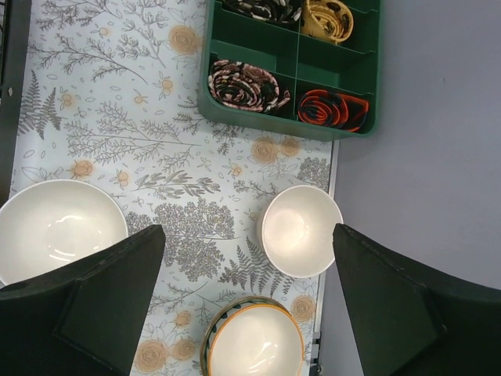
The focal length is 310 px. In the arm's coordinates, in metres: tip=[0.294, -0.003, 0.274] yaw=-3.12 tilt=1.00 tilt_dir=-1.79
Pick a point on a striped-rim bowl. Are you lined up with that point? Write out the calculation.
Striped-rim bowl: pixel (254, 341)
Where the gripper would land, going straight down: (178, 222)
Error right in the image ≈ 0.088 m
Error up in the image ≈ -0.144 m
Image right, in the arm's axes = (cos(yaw), sin(yaw)) = (cos(-3.12), sin(-3.12)) = (-1.000, -0.022)
Image up, in the arm's axes = (-sin(yaw), cos(yaw)) = (0.022, -1.000)
Move = error right · image right + error up · image up = 0.088 · (-1.000, -0.022) + (-0.144) · (0.022, -1.000) = (-0.091, 0.142) m
New position = tip + move = (0.294, -0.003) + (-0.091, 0.142) = (0.203, 0.139) m
Length of the move = √((-0.091)² + 0.142²) = 0.169 m
Lined up (within 0.02 m)? 0.169 ≥ 0.02, so no
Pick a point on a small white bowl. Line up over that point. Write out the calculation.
Small white bowl: pixel (301, 230)
Where the gripper would land, going straight down: (178, 222)
Error right in the image ≈ 0.174 m
Error up in the image ≈ -0.013 m
Image right, in the arm's axes = (cos(yaw), sin(yaw)) = (cos(-3.12), sin(-3.12)) = (-1.000, -0.022)
Image up, in the arm's axes = (-sin(yaw), cos(yaw)) = (0.022, -1.000)
Move = error right · image right + error up · image up = 0.174 · (-1.000, -0.022) + (-0.013) · (0.022, -1.000) = (-0.174, 0.009) m
New position = tip + move = (0.294, -0.003) + (-0.174, 0.009) = (0.120, 0.006) m
Length of the move = √((-0.174)² + 0.009²) = 0.174 m
Lined up before moving (within 0.02 m)? 0.174 ≥ 0.02, so no
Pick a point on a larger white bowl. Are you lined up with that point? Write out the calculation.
Larger white bowl: pixel (59, 227)
Where the gripper would land, going straight down: (178, 222)
Error right in the image ≈ -0.134 m
Error up in the image ≈ -0.006 m
Image right, in the arm's axes = (cos(yaw), sin(yaw)) = (cos(-3.12), sin(-3.12)) = (-1.000, -0.022)
Image up, in the arm's axes = (-sin(yaw), cos(yaw)) = (0.022, -1.000)
Move = error right · image right + error up · image up = -0.134 · (-1.000, -0.022) + (-0.006) · (0.022, -1.000) = (0.134, 0.009) m
New position = tip + move = (0.294, -0.003) + (0.134, 0.009) = (0.428, 0.006) m
Length of the move = √(0.134² + 0.009²) = 0.134 m
Lined up (within 0.02 m)? 0.134 ≥ 0.02, so no
